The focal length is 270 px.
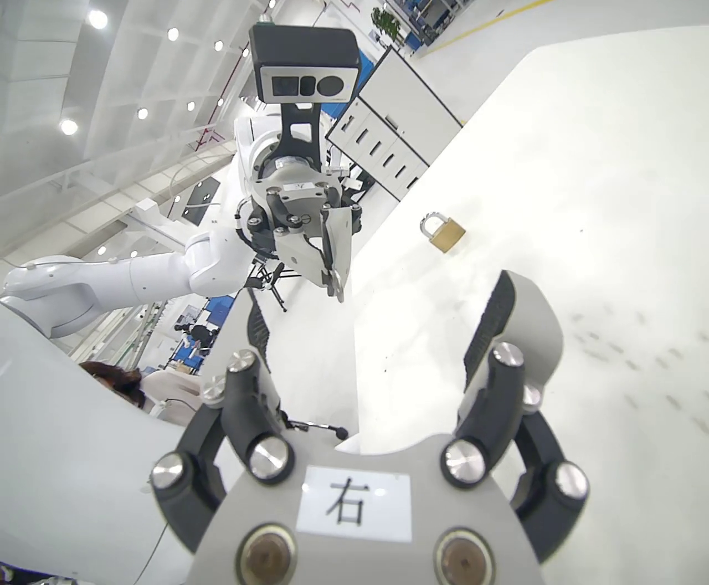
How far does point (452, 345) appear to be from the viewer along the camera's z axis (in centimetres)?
29.3

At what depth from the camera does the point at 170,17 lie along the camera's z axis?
10.735ft

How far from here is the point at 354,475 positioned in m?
0.054

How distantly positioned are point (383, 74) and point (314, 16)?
189.09 inches

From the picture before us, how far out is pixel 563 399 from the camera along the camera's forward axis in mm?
181

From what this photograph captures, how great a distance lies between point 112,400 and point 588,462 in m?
0.548

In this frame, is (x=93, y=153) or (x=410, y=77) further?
(x=93, y=153)

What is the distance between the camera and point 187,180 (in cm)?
518.5

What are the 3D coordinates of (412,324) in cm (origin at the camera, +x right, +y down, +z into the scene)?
(7.5, 6.4, 37.1)

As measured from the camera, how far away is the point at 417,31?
458.3cm

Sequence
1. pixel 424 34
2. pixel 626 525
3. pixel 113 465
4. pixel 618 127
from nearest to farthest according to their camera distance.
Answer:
pixel 626 525 → pixel 618 127 → pixel 113 465 → pixel 424 34

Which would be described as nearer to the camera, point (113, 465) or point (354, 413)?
point (113, 465)

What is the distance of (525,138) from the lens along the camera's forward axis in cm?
36.2

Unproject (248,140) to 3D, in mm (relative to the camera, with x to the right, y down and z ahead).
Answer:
(-127, -158, 295)

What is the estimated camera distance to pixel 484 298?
0.287 meters

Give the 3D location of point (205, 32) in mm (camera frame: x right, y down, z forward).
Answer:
(-2586, -4080, 4020)

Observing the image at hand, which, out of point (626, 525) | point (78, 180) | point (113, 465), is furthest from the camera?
point (78, 180)

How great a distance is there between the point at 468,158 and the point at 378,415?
1.457 ft

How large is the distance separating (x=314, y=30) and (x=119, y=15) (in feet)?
15.589

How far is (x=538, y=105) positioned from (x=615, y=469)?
17.58 inches

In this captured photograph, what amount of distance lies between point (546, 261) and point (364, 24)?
6.621m

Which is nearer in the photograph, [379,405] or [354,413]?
[379,405]

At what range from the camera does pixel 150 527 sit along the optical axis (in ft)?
0.932
